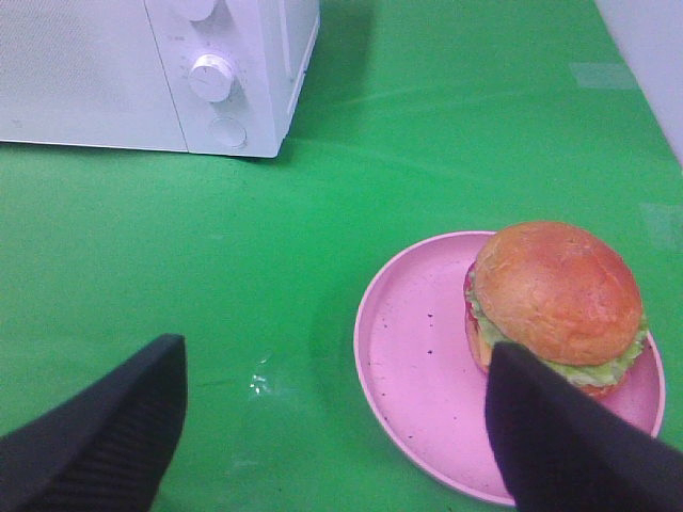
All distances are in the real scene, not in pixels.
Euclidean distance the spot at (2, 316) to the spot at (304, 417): 253 millimetres
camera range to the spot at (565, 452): 88 millimetres
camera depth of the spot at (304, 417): 362 millimetres
